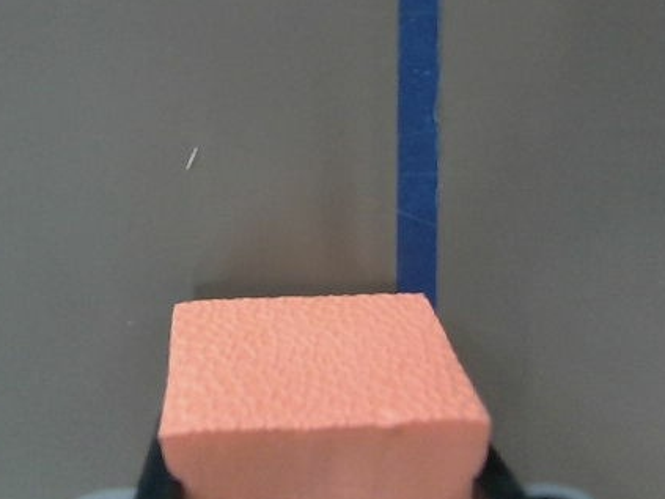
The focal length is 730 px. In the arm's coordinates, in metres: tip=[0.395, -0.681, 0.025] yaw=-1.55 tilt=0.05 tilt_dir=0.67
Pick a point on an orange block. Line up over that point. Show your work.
Orange block: pixel (324, 433)
Going straight down, the gripper lands at: (313, 448)
Gap right in the image ≈ 0.000 m
Gap up in the image ≈ 0.019 m
Image right, in the arm's axes = (cos(yaw), sin(yaw)) = (cos(-1.55), sin(-1.55)) = (0.021, -1.000)
Image up, in the arm's axes = (-sin(yaw), cos(yaw)) = (1.000, 0.021)
Move = gap right · image right + gap up · image up = 0.000 · (0.021, -1.000) + 0.019 · (1.000, 0.021) = (0.019, 0.000) m
New position = tip + move = (0.395, -0.681) + (0.019, 0.000) = (0.414, -0.681) m
Distance to move = √(0.019² + 0.000²) = 0.019 m
Already lined up (within 0.02 m)? 0.019 < 0.02, so yes
